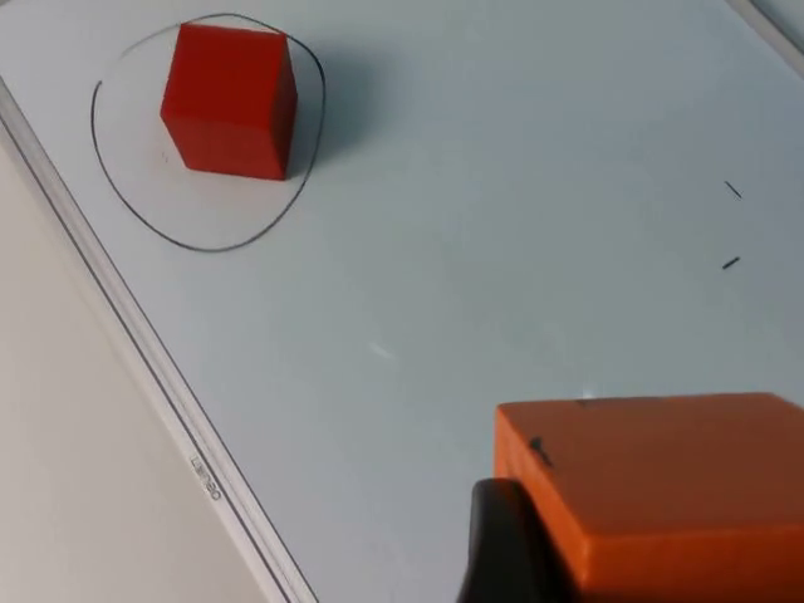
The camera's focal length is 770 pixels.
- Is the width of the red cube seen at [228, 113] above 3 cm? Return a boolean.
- True
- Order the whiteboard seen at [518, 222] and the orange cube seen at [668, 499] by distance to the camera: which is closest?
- the orange cube
